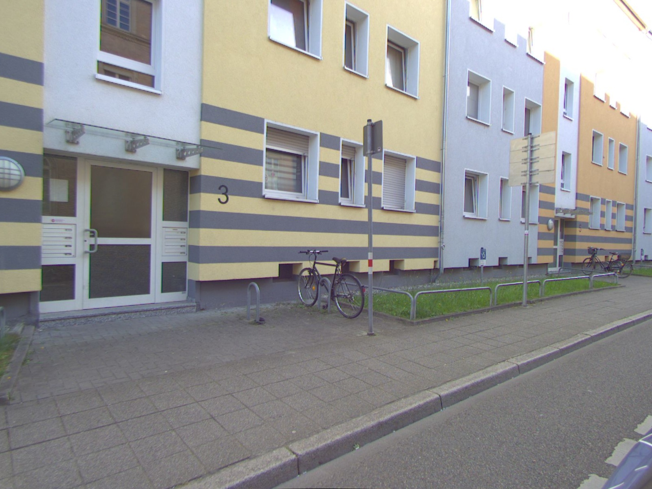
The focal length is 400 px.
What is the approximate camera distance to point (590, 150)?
1689 cm

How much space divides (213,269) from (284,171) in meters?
2.56

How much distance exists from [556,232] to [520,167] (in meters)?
9.33

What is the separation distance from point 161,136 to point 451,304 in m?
5.65

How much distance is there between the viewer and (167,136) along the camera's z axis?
20.2ft

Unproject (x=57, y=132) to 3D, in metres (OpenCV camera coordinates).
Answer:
(-3.50, -1.40, 5.26)

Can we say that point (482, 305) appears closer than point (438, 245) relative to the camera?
Yes

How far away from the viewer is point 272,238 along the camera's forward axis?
747cm

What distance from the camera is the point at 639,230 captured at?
21034mm

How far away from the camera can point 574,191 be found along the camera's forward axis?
16.2m

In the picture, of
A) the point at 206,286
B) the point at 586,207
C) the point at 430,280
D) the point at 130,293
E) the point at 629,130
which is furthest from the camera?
the point at 629,130

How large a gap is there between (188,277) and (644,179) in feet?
80.1

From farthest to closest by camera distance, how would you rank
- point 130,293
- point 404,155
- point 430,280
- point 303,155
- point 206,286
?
point 404,155 → point 430,280 → point 303,155 → point 206,286 → point 130,293

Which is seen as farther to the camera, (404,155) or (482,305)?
(404,155)

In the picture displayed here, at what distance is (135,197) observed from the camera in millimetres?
8062

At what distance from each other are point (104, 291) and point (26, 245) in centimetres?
131

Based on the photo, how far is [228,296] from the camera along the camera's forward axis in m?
7.06

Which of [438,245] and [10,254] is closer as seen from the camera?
[10,254]

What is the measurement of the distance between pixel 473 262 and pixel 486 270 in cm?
62

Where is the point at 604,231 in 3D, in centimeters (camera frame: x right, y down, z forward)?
(1259, -57, 1823)

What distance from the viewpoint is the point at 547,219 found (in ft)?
48.3

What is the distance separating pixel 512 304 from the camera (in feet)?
27.2

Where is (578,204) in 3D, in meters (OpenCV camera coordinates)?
(10.30, -1.57, 16.48)
